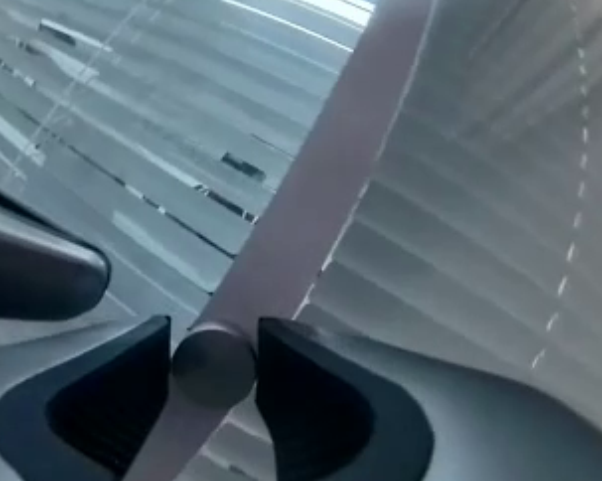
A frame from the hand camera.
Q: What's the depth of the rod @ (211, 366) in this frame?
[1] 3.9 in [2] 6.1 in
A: 1
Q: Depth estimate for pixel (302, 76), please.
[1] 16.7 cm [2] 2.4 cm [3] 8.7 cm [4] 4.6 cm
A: 1
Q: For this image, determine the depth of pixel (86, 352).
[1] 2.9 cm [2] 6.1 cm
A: 2
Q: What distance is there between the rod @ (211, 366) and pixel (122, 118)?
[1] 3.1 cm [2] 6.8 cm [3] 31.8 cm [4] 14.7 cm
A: 4
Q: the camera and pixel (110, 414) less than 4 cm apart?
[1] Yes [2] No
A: 2
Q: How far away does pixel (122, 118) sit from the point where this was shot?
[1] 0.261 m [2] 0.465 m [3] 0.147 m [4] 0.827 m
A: 3
